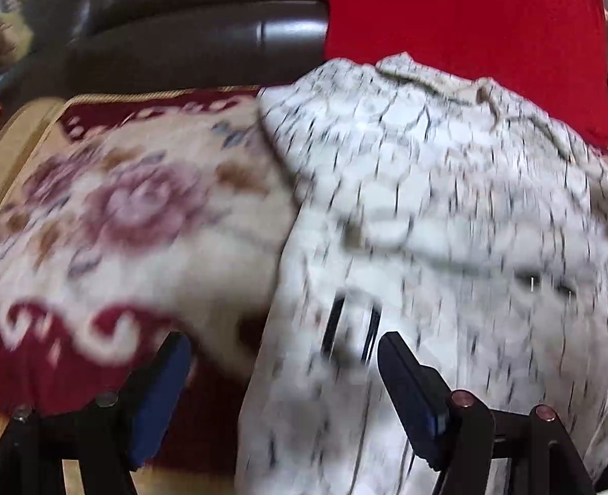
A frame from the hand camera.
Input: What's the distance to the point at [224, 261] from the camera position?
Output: Roughly 21.8 centimeters.
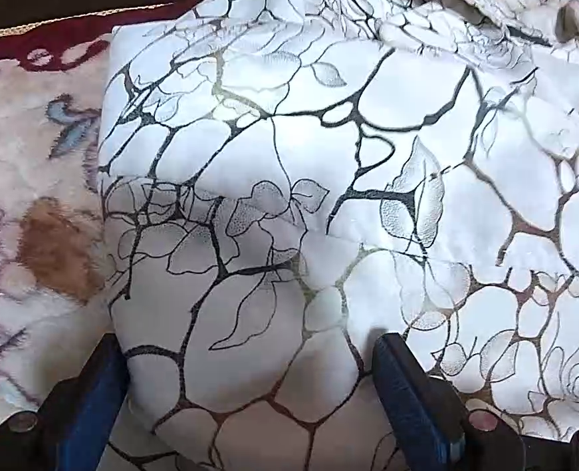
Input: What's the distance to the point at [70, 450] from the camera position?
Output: Roughly 6.5 centimeters.
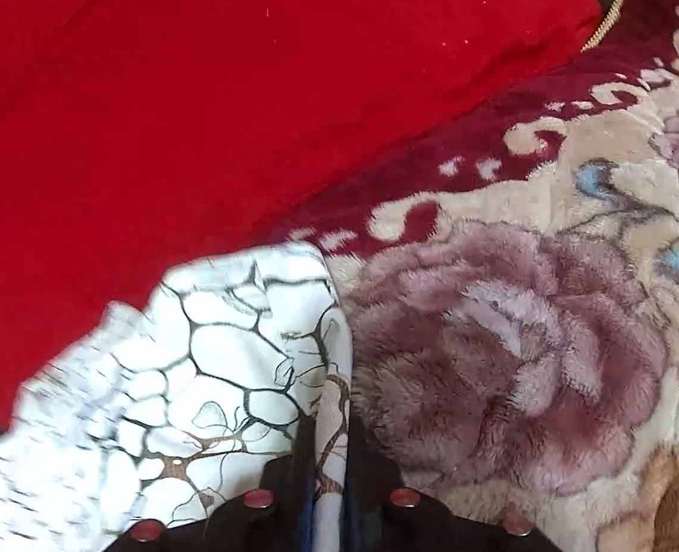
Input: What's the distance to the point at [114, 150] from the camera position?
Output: Roughly 25.6 centimeters.
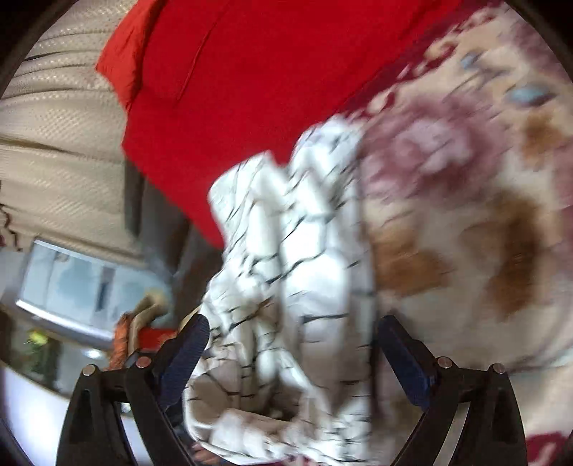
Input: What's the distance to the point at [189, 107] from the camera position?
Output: Roughly 37.3 centimeters.
